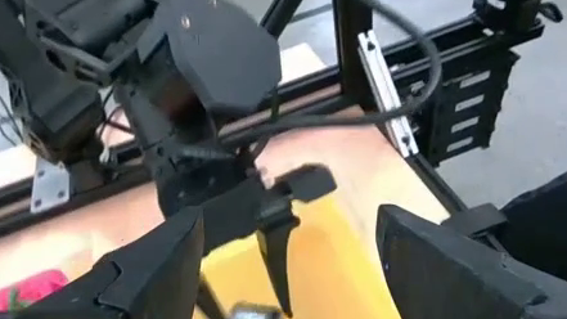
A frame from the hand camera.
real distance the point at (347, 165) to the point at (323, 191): 0.21 meters
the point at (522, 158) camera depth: 1.53 meters
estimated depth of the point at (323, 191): 0.30 meters
